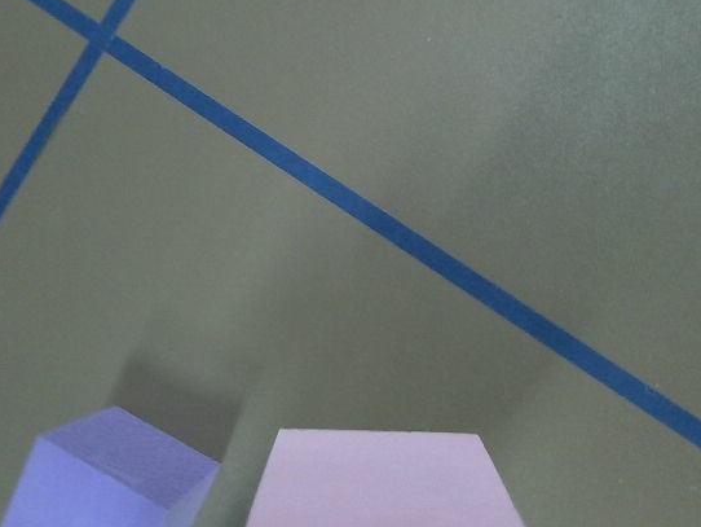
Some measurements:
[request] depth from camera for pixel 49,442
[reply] 0.234 metres.
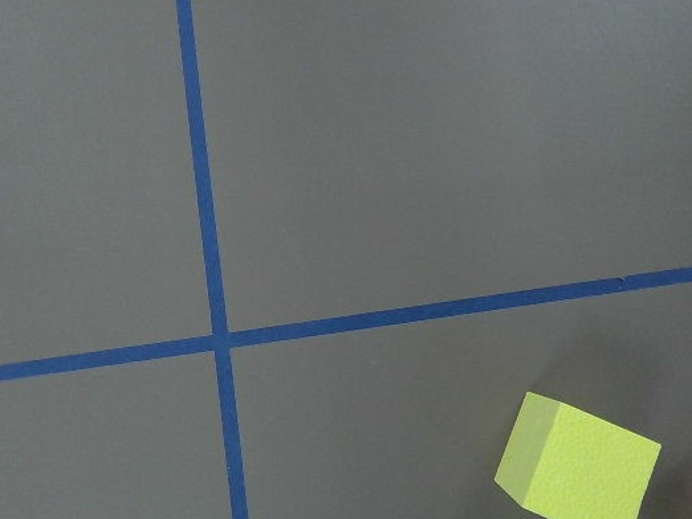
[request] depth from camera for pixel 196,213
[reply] 0.403 metres.
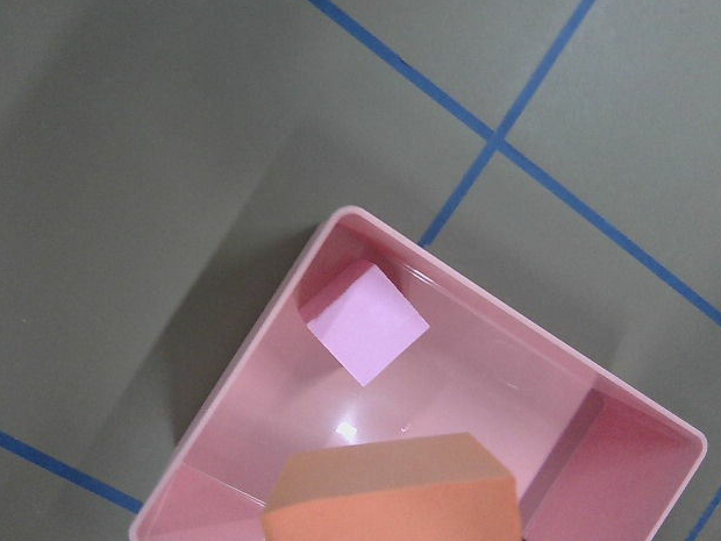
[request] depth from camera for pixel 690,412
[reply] 0.508 metres.
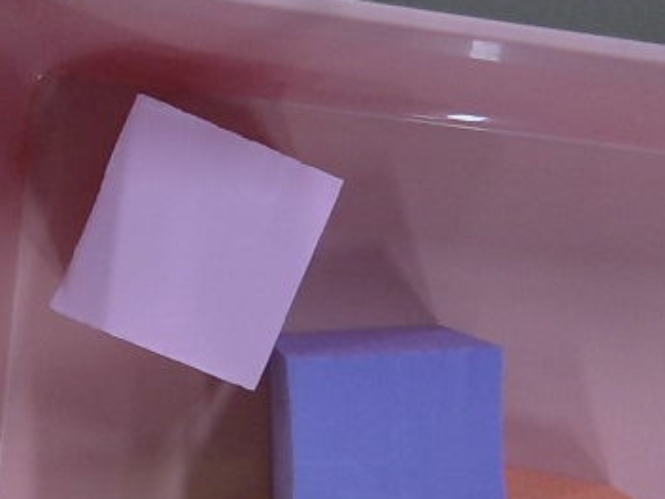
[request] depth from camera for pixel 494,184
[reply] 0.313 metres.
